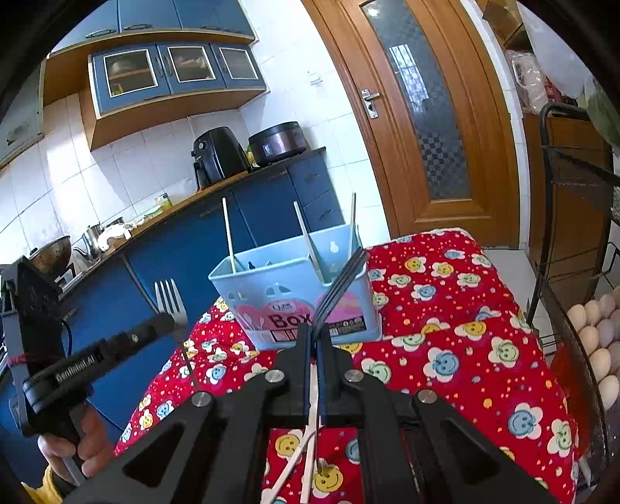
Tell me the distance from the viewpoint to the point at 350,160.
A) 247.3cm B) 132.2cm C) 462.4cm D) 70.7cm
B
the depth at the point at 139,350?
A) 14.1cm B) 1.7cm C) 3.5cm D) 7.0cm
A
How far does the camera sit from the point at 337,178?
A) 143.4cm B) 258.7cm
A
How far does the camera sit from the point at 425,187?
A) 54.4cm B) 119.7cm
B
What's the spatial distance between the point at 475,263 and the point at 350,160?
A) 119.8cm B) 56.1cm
A
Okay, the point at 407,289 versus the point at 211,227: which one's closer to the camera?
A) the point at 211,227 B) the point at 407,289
B
